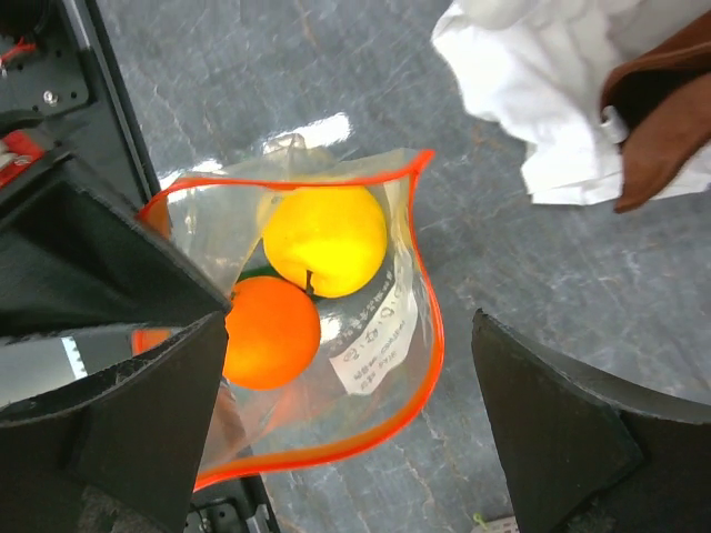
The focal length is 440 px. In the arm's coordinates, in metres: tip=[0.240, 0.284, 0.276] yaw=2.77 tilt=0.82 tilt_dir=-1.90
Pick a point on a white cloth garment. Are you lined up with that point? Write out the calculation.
White cloth garment: pixel (531, 61)
Spot straight below the gripper: (357, 290)
Gap right in the picture ≈ 0.144 m
Gap up in the picture ≈ 0.182 m
Picture right, in the arm's axes = (cos(yaw), sin(yaw)) = (cos(2.77), sin(2.77)) = (-0.932, 0.363)
Picture up, in the arm's axes = (-sin(yaw), cos(yaw)) = (-0.363, -0.932)
Move = gap right · picture right + gap up · picture up = 0.144 · (-0.932, 0.363) + 0.182 · (-0.363, -0.932) = (-0.200, -0.117) m
Target = tip + move = (0.240, 0.284) + (-0.200, -0.117) = (0.040, 0.167) m
Length of the move = √((-0.200)² + (-0.117)²) = 0.232 m
Lined up (within 0.02 m)? 0.232 ≥ 0.02, so no
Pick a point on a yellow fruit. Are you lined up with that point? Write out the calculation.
Yellow fruit: pixel (327, 232)
Spot straight below the gripper: (357, 290)
Gap right in the picture ≈ -0.017 m
Gap up in the picture ≈ 0.036 m
Picture right, in the arm's axes = (cos(yaw), sin(yaw)) = (cos(2.77), sin(2.77)) = (-0.932, 0.363)
Picture up, in the arm's axes = (-sin(yaw), cos(yaw)) = (-0.363, -0.932)
Move = gap right · picture right + gap up · picture up = -0.017 · (-0.932, 0.363) + 0.036 · (-0.363, -0.932) = (0.003, -0.040) m
Target = tip + move = (0.240, 0.284) + (0.003, -0.040) = (0.243, 0.244) m
Length of the move = √(0.003² + (-0.040)²) = 0.040 m
Lined up (within 0.02 m)? 0.040 ≥ 0.02, so no
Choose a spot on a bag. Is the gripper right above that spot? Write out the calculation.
Bag: pixel (648, 91)
Spot straight below the gripper: (357, 290)
Gap right in the picture ≈ 0.210 m
Gap up in the picture ≈ 0.139 m
Picture right, in the arm's axes = (cos(yaw), sin(yaw)) = (cos(2.77), sin(2.77)) = (-0.932, 0.363)
Picture up, in the arm's axes = (-sin(yaw), cos(yaw)) = (-0.363, -0.932)
Move = gap right · picture right + gap up · picture up = 0.210 · (-0.932, 0.363) + 0.139 · (-0.363, -0.932) = (-0.246, -0.053) m
Target = tip + move = (0.240, 0.284) + (-0.246, -0.053) = (-0.006, 0.231) m
Length of the move = √((-0.246)² + (-0.053)²) = 0.252 m
Lined up (within 0.02 m)? 0.252 ≥ 0.02, so no
